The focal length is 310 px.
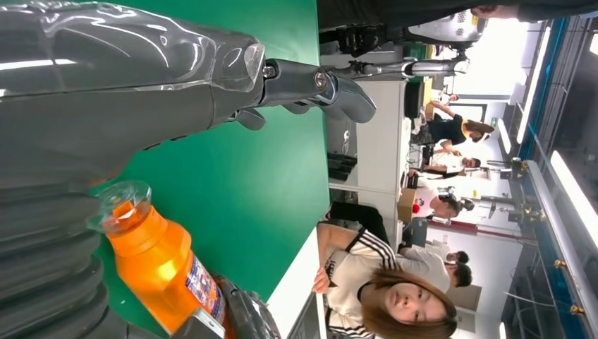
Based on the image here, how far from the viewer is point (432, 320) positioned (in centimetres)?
95.3

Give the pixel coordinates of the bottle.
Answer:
[158,264]
